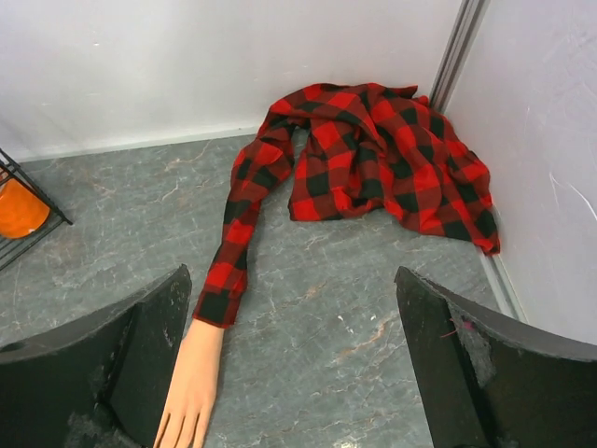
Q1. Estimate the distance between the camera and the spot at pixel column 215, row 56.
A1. Approx. 59.5 cm.

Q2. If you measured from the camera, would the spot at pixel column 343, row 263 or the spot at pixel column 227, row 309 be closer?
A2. The spot at pixel column 227, row 309.

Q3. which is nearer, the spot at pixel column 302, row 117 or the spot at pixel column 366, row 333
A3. The spot at pixel column 366, row 333.

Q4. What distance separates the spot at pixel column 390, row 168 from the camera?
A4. Approx. 62.2 cm.

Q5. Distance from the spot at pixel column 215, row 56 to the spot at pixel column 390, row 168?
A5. Approx. 34.4 cm.

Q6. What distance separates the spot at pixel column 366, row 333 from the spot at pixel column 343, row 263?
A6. Approx. 11.1 cm.

